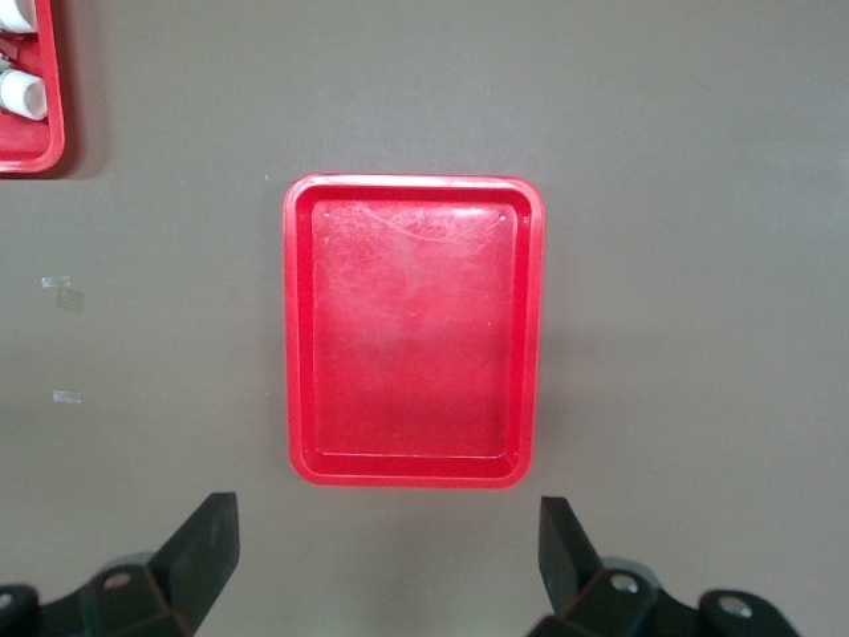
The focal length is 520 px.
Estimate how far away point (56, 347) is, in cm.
57.5
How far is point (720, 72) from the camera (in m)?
0.523
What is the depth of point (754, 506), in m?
0.594
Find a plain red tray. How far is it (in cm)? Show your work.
Pixel: (414, 272)
Endpoints: (409, 485), (413, 177)
Size in the image = √((413 - 409)² + (485 - 177)²) = 308 px
Real size ≈ 33.3 cm
Distance from the camera = focal length · real size / size in the image = 520 · 33.3 / 308 = 56.2 cm
